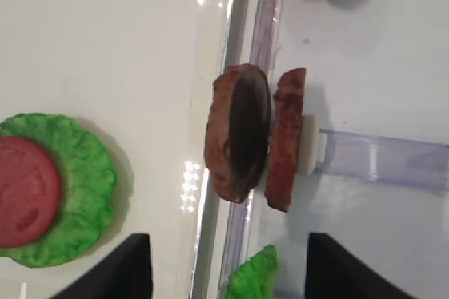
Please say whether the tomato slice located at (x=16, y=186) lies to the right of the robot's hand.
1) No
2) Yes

1

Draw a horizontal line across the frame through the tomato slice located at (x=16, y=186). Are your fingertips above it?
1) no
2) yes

1

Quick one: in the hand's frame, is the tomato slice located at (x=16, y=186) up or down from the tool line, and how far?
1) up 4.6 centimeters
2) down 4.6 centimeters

2

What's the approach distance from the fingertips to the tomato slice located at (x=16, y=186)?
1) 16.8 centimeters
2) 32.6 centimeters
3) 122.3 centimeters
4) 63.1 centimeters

1

